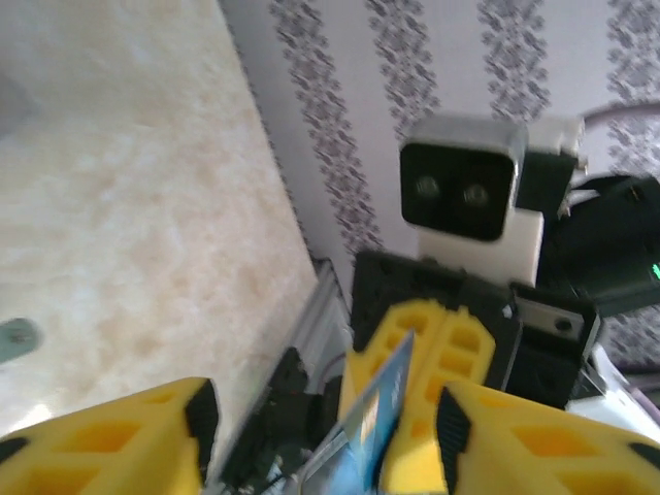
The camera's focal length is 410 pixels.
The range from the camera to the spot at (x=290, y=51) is 58 cm.
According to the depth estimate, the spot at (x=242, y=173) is 52 cm from the camera.
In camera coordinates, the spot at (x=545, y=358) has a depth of 16 cm.
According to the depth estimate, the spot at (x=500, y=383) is 13 cm from the camera.
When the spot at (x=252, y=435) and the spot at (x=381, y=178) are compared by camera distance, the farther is the spot at (x=381, y=178).
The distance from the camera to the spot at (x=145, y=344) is 35 cm.
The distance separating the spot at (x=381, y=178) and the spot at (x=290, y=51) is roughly 23 cm.
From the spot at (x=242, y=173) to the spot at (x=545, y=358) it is 43 cm.
